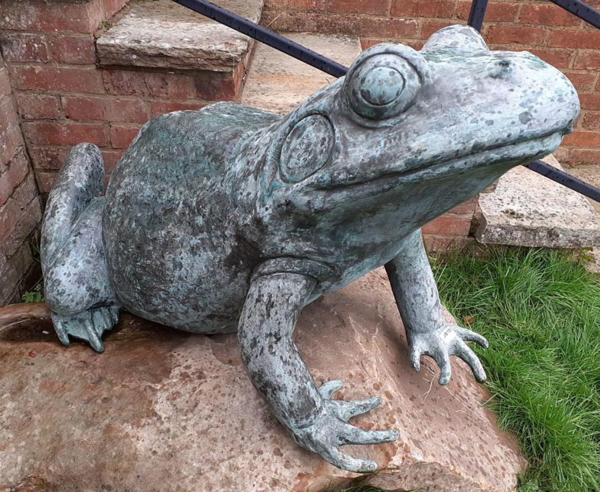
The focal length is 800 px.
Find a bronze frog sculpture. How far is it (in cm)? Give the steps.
Location: (300, 213)
Opposite edges: (52, 313), (577, 101)
Span in the image = √((577 - 52)² + (313 - 101)²) = 566 px
Actual span ≈ 100.0 cm
Depth = focal length × actual span / span in the image = 800 × 100.0 / 566 = 141.3 cm
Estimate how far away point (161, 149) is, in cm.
154.5
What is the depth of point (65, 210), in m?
1.70
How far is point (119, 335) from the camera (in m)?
1.77
